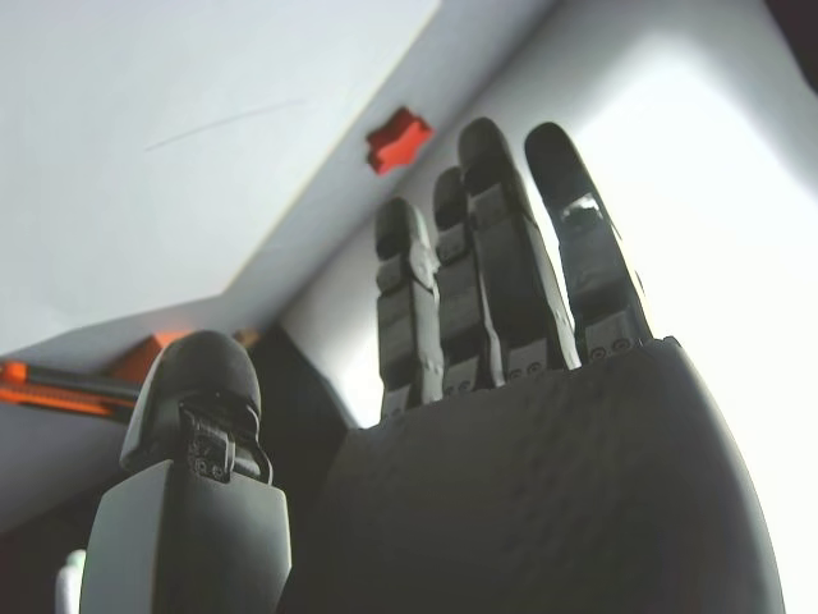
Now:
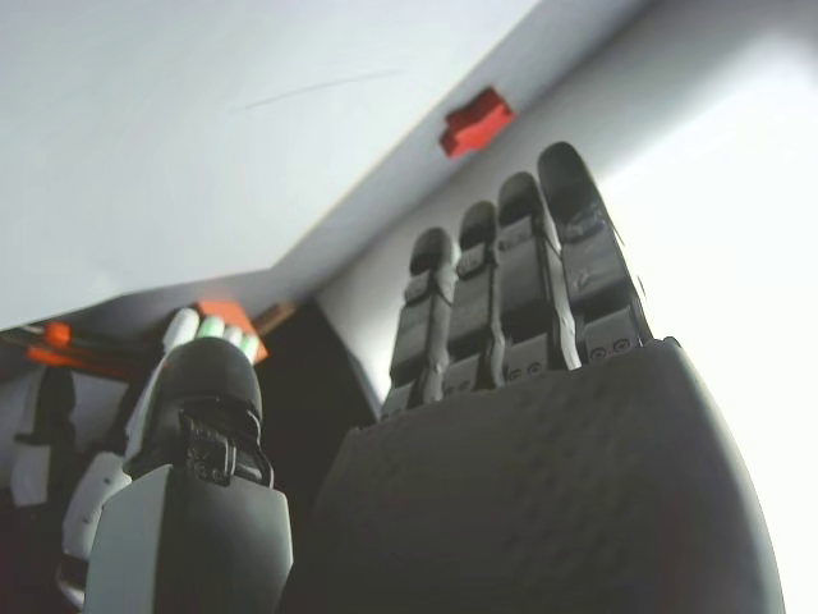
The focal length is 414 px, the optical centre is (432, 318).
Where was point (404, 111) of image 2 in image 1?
[320, 135]
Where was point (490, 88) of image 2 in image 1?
[403, 108]
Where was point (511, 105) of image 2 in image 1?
[429, 123]
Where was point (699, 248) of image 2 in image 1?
[621, 233]
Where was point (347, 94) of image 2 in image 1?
[256, 123]
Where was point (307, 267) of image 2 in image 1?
[262, 293]
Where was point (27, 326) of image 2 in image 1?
out of view
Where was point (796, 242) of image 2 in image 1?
[706, 216]
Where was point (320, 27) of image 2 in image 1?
[214, 67]
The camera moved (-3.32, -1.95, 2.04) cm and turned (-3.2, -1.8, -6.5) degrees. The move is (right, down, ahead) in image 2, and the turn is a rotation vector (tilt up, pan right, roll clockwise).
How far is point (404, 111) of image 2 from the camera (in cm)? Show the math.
Same point in image 1: (320, 135)
Lens distortion: small
With the camera's turn undone = (320, 135) rotated by (3.2, 1.8, 6.5) degrees = (354, 97)
Parallax in x = 354 − 404 = -50 px
Pixels from centre = 354 − 432 = -78 px
Depth = (focal length × move right − pixels from centre × move ahead) / parallax = (414 × (-3.32) − (-78) × 2.04) / (-50) = (-1374.48 − (-159.12)) / (-50) = -1215.36 / (-50) = 24.3 cm
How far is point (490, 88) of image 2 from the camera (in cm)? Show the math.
Same point in image 1: (403, 108)
Lens distortion: small
With the camera's turn undone = (403, 108) rotated by (3.2, 1.8, 6.5) degrees = (441, 77)
Parallax in x = 441 − 490 = -49 px
Pixels from centre = 441 − 432 = 9 px
Depth = (focal length × move right − pixels from centre × move ahead) / parallax = (414 × (-3.32) − 9 × 2.04) / (-49) = (-1374.48 − 18.36) / (-49) = -1392.84 / (-49) = 28.4 cm
